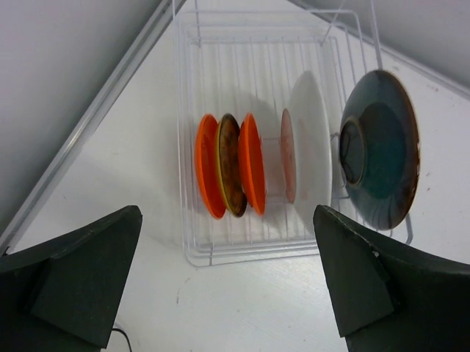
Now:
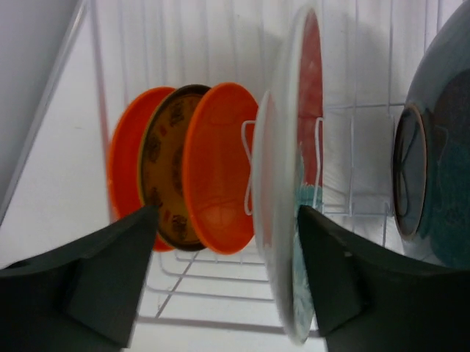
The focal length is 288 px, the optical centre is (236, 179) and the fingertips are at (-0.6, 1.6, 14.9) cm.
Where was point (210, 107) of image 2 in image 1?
[250, 125]
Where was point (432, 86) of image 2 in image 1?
[361, 110]
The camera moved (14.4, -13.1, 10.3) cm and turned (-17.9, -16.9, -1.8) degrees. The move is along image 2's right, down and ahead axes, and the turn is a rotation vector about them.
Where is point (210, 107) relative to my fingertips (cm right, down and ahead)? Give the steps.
Same point in image 1: (250, 125)
Lens distortion: small
Corrected for the turn = (250, 125) rotated by (17.9, 16.9, 1.8) degrees = (351, 16)
Parallax in x = 351 - 210 = 141 px
Pixels from centre = 351 - 236 = 115 px
Depth = (focal length × move right - pixels from centre × move ahead) / parallax = (288 × 14.4 - 115 × 10.3) / 141 = (4147.2 - 1184.5) / 141 = 2962.7 / 141 = 21.0 cm
Right of the camera = (x - centre x) × depth / focal length = (210 - 236) × 21.0 / 288 = -1.9 cm
Down from the camera = (y - centre y) × depth / focal length = (107 - 179) × 21.0 / 288 = -5.2 cm
From the fingertips = (right, down, depth) - fingertips = (-1.9, -5.2, 21.0) - (-0.6, 1.6, 14.9) = (-1.3, -6.8, 6.1) cm
If I closed now, would that point be between the fingertips? no
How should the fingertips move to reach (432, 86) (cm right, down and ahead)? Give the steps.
Same point in image 1: (361, 110)
Lens distortion: small
Corrected for the turn = (361, 110) rotated by (17.9, 16.9, 1.8) degrees = (520, -20)
Parallax in y = -20 - 86 = -106 px
Pixels from centre = -20 - 179 = -199 px
Depth = (focal length × move down - pixels from centre × move ahead) / parallax = (288 × (-13.1) - (-199) × 10.3) / (-106) = (-3772.8 - (-2049.7)) / (-106) = -1723.1 / (-106) = 16.3 cm
Right of the camera ≈ 11.3 cm
Down from the camera ≈ -5.4 cm
From the fingertips = (right, down, depth) - fingertips = (11.3, -5.4, 16.3) - (-0.6, 1.6, 14.9) = (11.9, -7.0, 1.4) cm
If I closed now, would that point be between the fingertips? no
